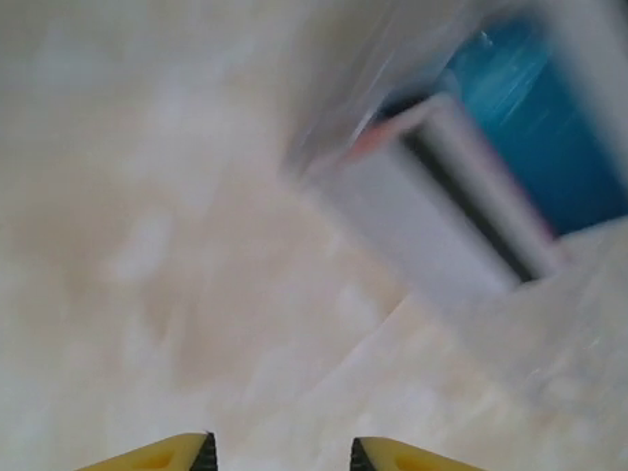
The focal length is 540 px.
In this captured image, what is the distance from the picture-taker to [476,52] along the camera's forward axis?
160 millimetres

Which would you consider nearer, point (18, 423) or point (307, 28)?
point (18, 423)

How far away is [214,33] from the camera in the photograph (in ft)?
0.573

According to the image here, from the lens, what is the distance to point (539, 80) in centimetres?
16.4

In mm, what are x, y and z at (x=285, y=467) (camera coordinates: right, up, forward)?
(-11, -87, 198)

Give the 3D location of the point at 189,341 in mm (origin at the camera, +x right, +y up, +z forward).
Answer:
(-41, -35, 174)

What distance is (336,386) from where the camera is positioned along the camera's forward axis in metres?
0.210

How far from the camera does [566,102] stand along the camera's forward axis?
0.551 feet

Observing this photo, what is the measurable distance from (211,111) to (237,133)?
1.1cm

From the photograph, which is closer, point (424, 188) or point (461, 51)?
point (461, 51)

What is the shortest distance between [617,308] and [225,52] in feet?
0.925

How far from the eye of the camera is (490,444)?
268mm

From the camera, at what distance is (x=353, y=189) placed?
0.206m

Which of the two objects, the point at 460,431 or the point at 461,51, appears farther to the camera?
the point at 460,431

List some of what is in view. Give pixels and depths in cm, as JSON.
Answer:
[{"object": "blue card", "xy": [543, 123], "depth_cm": 17.2}]

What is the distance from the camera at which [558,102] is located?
0.168 m

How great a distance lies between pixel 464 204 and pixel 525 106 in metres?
0.037

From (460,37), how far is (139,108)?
0.319ft
